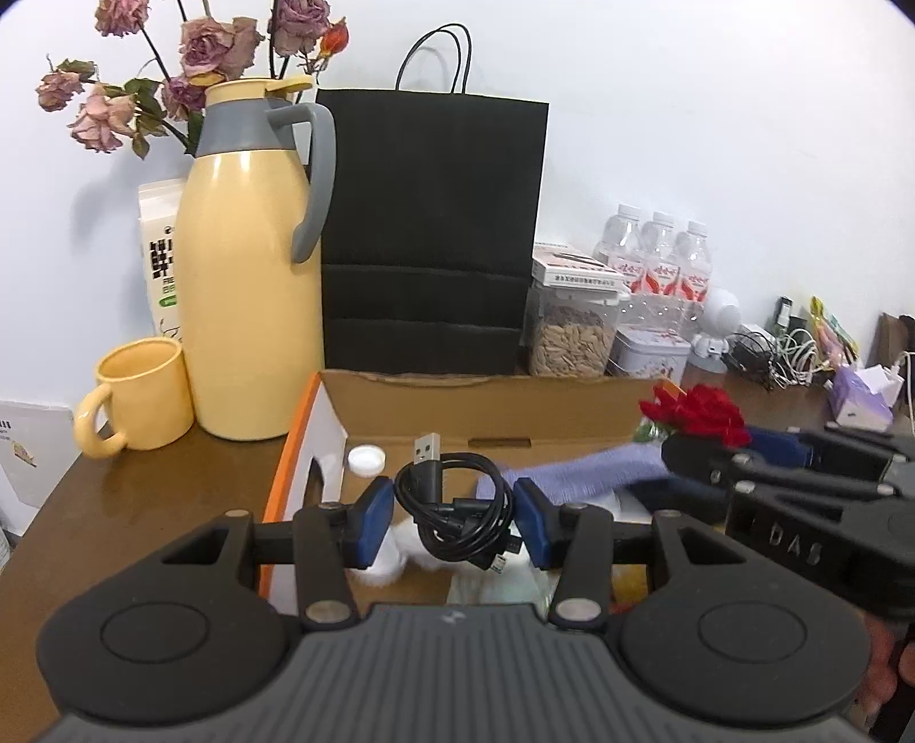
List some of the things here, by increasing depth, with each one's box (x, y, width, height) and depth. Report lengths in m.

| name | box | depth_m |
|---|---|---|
| red flower | [639, 385, 112, 63] | 0.172 |
| red flower | [319, 17, 30, 41] | 0.245 |
| yellow thermos jug | [174, 76, 162, 365] | 0.279 |
| yellow mug | [74, 337, 120, 121] | 0.296 |
| white carton | [138, 179, 47, 162] | 0.331 |
| cardboard box | [261, 370, 394, 244] | 0.380 |
| white carton | [532, 243, 97, 55] | 0.426 |
| black paper bag | [318, 89, 230, 285] | 0.440 |
| clear plastic jar | [529, 282, 90, 96] | 0.486 |
| clear plastic water bottle | [594, 204, 50, 89] | 0.548 |
| clear plastic water bottle | [675, 221, 38, 116] | 0.553 |
| clear plastic water bottle | [639, 212, 44, 121] | 0.569 |

